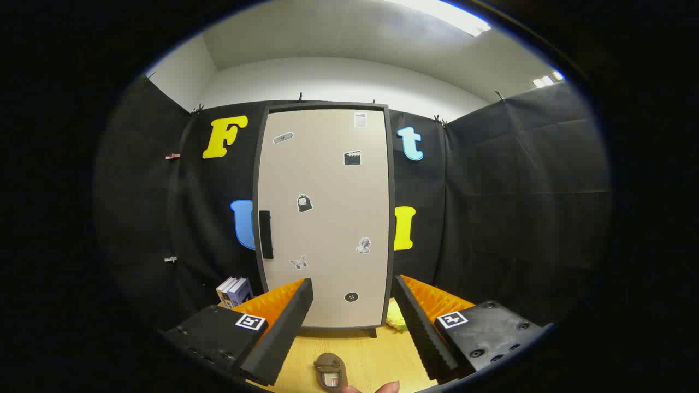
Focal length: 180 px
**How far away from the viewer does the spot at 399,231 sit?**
about 97.2 cm

